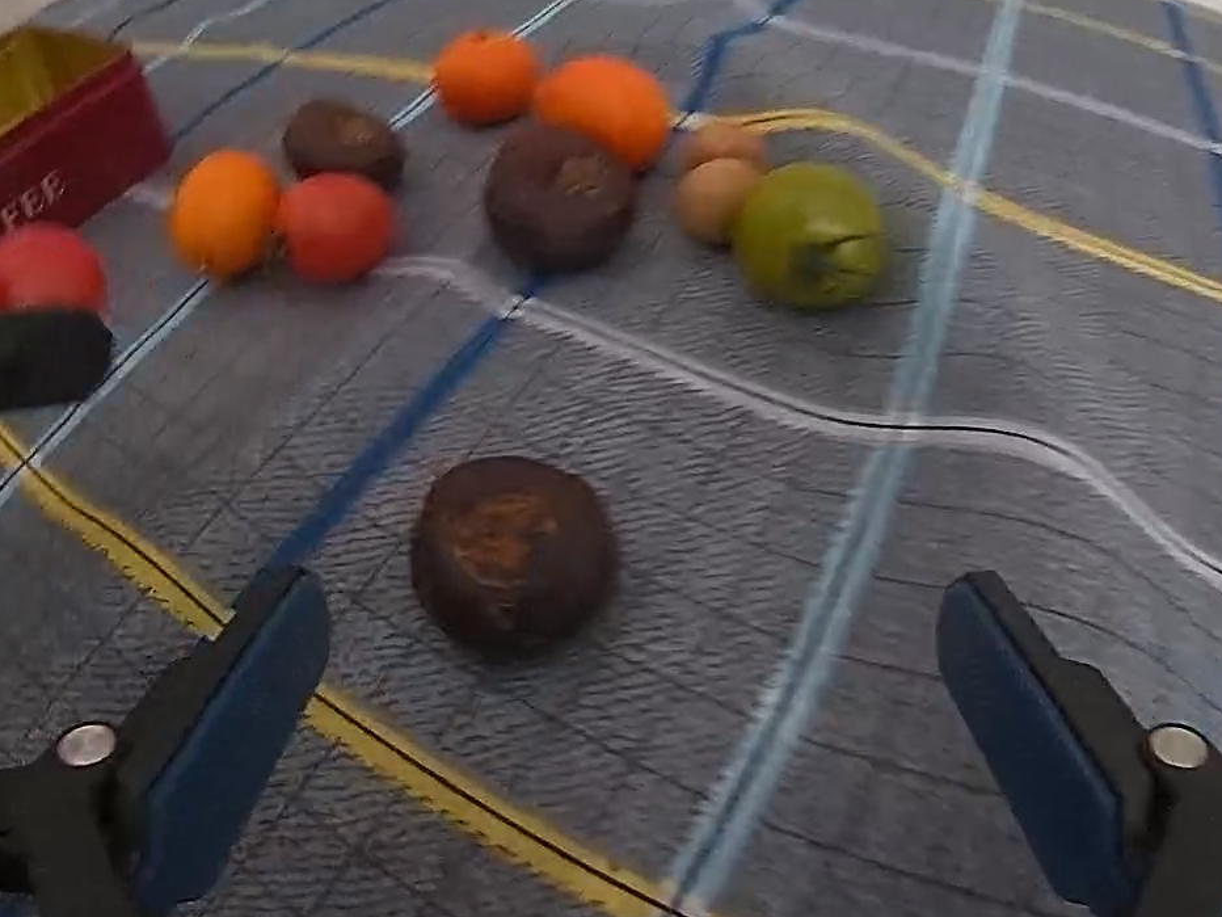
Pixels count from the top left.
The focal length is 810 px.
The width across the dark fruit at (514, 558) works out to 38 millimetres.
From the lens, the small orange oval fruit at (610, 101) is about 232 millimetres away.
The estimated depth of the dark fruit at (514, 558) from the camera is 137 millimetres.
The width across the green tomato at (807, 238) works out to 38 millimetres.
Looking through the camera, the red tomato at (340, 221) is about 212 millimetres away.
